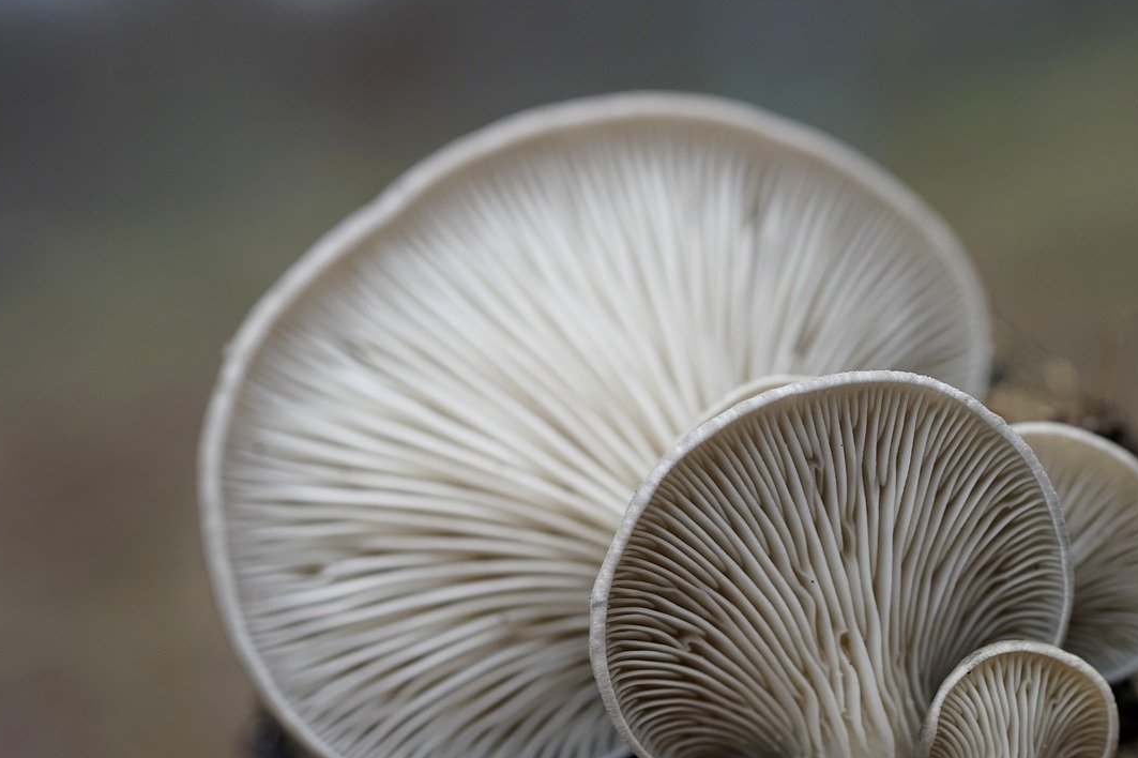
<question>Planning a pinch grasp on the cream-colored mushroom cap at pixel <530, 412>: how wide is it?</question>
<answer>0.076 m</answer>
<question>Tell me the distance from the viewpoint to the cream-colored mushroom cap at pixel <530, 412>.</question>
<answer>0.106 m</answer>
